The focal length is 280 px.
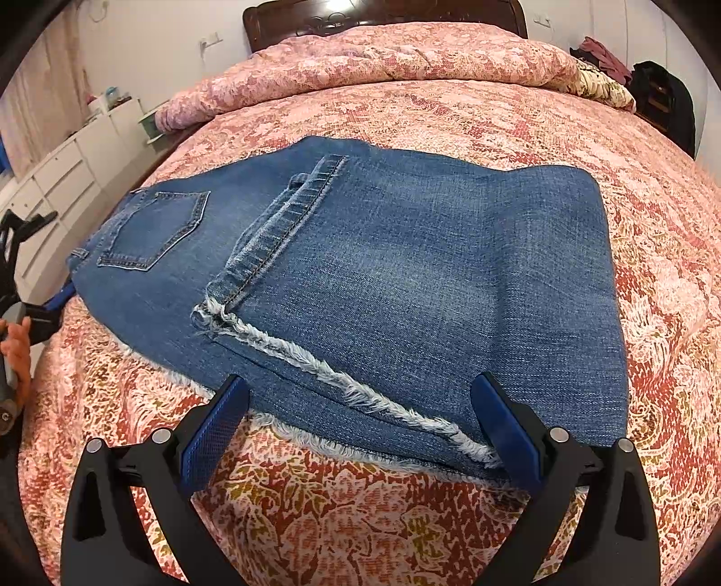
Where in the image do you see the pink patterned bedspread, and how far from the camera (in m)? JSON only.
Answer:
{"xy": [450, 112], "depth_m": 0.327}

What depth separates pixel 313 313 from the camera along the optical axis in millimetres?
138

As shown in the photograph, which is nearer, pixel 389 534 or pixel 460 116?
pixel 389 534

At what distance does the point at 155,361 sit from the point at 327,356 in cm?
12.0

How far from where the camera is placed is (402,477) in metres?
0.09

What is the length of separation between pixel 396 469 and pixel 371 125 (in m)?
0.37

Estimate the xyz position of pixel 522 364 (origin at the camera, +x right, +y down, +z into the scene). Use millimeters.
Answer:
(69, 27, 103)

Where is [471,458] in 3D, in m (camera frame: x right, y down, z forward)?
(0.042, 0.059, 0.087)

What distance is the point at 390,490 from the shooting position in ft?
0.28

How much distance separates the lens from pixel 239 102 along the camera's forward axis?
60.5cm

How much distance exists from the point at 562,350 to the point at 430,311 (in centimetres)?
6.7

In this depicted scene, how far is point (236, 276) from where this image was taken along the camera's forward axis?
0.16m

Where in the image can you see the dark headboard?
(383, 14)

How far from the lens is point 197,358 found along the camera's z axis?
5.28 inches

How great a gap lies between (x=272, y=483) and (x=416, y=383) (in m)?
0.07

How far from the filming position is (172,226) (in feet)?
0.70

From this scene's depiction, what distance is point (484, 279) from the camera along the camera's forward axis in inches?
5.37

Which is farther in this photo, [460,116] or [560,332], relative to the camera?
[460,116]

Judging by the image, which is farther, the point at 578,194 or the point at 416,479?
the point at 578,194

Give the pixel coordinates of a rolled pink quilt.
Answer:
(383,58)
